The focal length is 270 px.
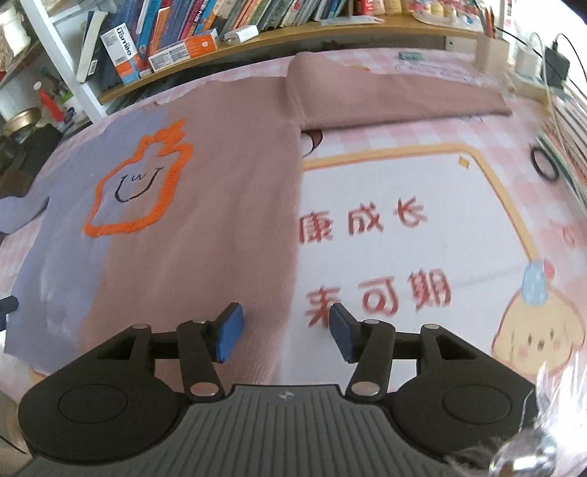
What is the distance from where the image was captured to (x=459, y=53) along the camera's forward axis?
351mm

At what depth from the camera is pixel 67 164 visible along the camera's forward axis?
1.337ft

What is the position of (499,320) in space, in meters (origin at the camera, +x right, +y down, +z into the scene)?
(0.145, 0.052, 0.136)

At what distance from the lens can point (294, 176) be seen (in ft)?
0.75

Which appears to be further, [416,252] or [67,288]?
[67,288]

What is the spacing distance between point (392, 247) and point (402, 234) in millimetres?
13

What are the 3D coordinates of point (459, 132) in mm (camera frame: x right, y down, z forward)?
(190, -120, 233)

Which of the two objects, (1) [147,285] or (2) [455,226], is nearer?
(2) [455,226]

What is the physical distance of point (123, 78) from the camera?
0.45 m

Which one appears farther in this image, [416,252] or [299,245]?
[299,245]

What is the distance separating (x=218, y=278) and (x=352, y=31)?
0.50 metres

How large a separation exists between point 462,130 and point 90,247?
42.6cm

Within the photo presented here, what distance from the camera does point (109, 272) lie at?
220 mm

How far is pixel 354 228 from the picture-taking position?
0.20 meters

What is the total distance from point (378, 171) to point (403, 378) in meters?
0.17

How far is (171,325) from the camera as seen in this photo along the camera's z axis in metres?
0.18

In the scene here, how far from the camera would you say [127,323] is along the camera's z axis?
188mm

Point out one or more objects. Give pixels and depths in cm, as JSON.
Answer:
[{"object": "bookshelf", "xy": [293, 35], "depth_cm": 40.4}]
